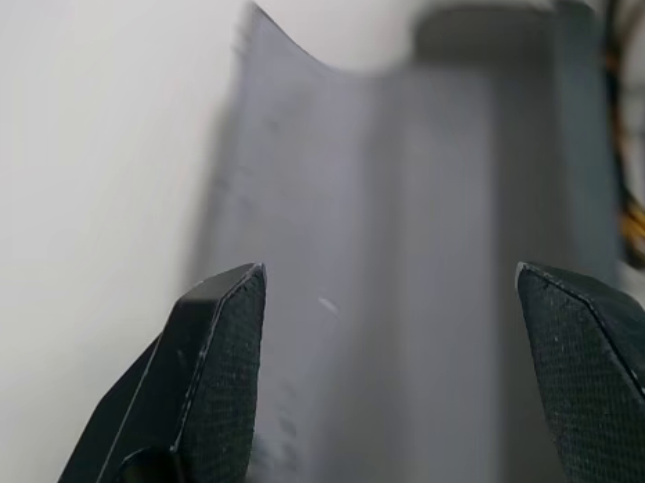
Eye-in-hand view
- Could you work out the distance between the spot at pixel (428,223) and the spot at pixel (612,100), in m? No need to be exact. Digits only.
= 0.07
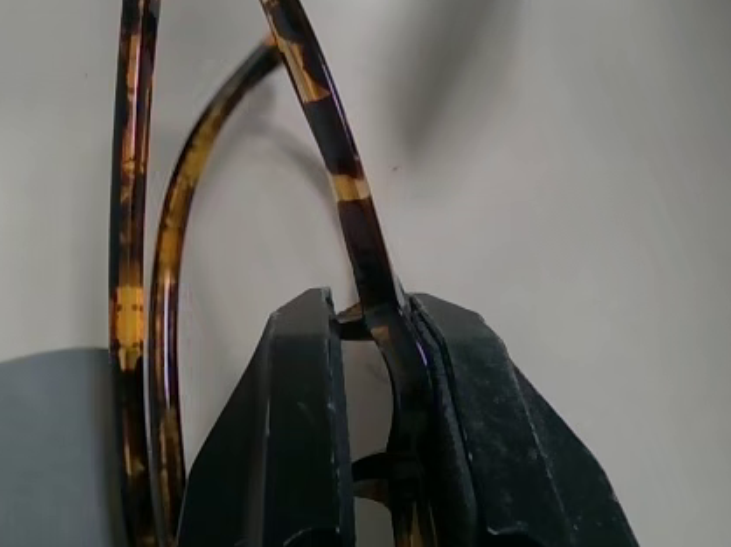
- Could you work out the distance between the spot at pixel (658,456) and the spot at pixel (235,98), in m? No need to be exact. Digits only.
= 0.09
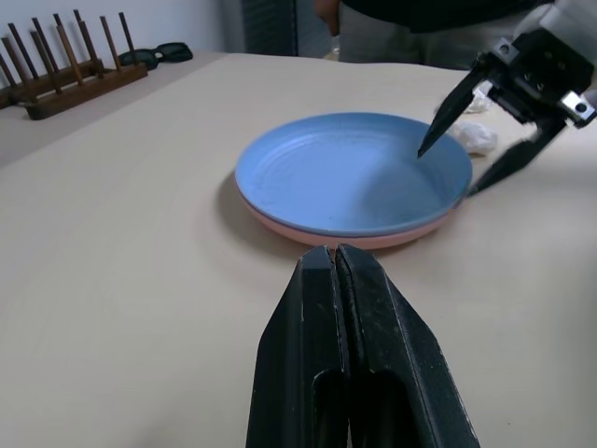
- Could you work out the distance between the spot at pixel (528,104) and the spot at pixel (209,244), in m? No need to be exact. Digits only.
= 0.24
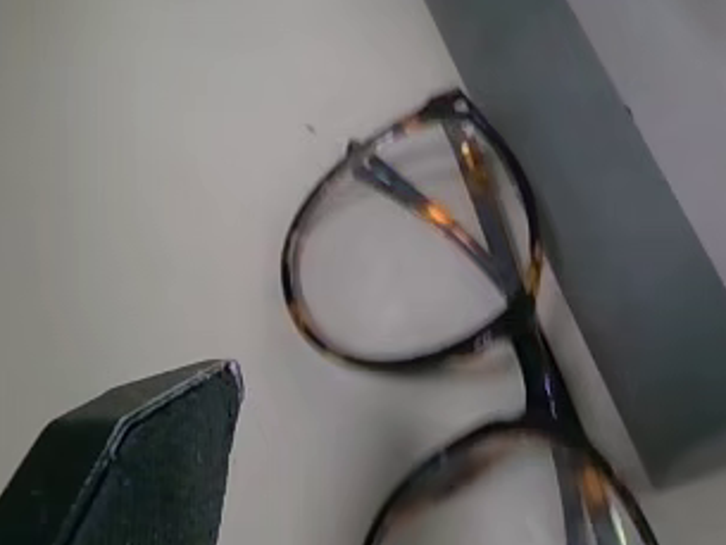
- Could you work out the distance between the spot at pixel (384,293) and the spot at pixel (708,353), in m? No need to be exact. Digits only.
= 0.06
